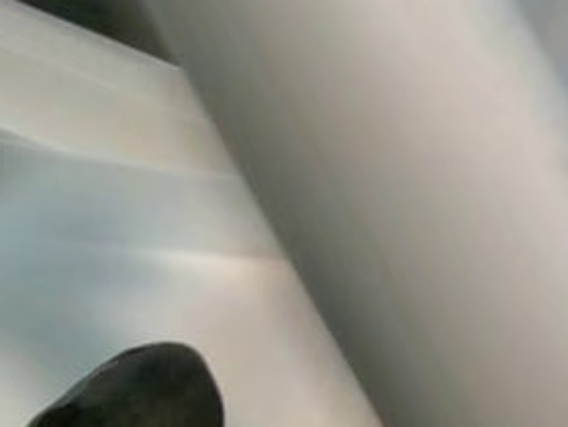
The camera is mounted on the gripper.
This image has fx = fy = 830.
Operator: How far off is the spot at (x=323, y=11) from whoever took this picture? Report lengths in m. Format: JSON
Robot: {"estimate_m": 0.081}
Operator: Estimate the distance that separates the leg at (x=421, y=268) and the spot at (x=170, y=421). Report lengths in m. Format: JSON
Robot: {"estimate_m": 0.029}
Operator: Say the depth of the spot at (x=536, y=366). Report lengths in m. Format: JSON
Robot: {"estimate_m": 0.076}
Operator: What is the distance between the camera and the leg at (x=421, y=268)? Report lengths in m. Format: JSON
Robot: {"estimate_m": 0.079}
